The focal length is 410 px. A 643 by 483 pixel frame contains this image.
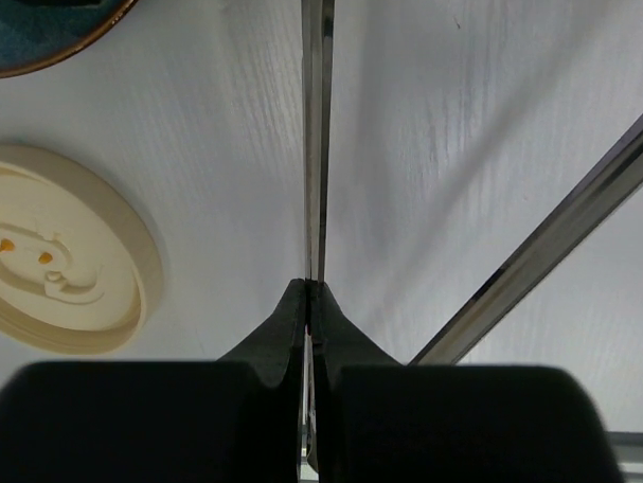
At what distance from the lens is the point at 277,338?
93 mm

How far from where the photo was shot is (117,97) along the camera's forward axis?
0.16 metres

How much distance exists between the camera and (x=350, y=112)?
15.5cm

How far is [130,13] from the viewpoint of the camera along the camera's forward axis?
0.15 meters

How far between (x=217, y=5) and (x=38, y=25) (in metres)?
0.06

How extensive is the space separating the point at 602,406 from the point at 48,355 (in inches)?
12.85

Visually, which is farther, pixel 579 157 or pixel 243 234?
pixel 243 234

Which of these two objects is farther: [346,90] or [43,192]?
[43,192]

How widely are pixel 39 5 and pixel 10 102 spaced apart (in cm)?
6.8

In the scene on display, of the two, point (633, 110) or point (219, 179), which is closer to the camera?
point (633, 110)

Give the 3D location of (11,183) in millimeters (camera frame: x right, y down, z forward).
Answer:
(-141, -26, 184)

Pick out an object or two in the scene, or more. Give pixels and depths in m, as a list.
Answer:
- dark plate (30, 30): 0.127 m
- lid (63, 262): 0.210 m

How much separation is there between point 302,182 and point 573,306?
13.4 centimetres

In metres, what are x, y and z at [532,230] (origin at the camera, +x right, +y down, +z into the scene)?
(0.087, -0.005, 0.170)

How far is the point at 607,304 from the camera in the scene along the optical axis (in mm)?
184

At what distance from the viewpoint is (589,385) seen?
0.691 ft

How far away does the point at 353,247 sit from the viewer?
0.610 ft

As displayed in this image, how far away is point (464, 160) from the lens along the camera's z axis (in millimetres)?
158
